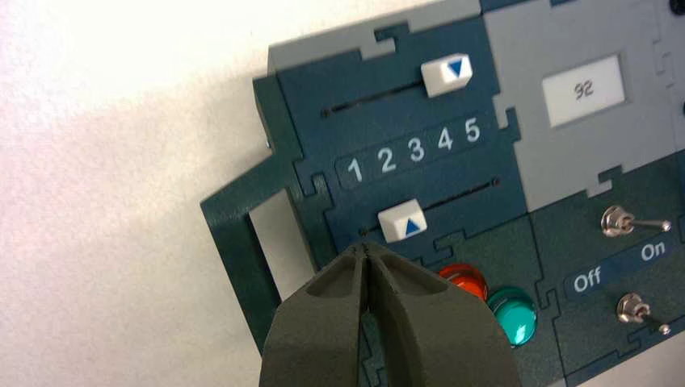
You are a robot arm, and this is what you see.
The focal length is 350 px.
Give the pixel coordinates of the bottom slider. x=403, y=220
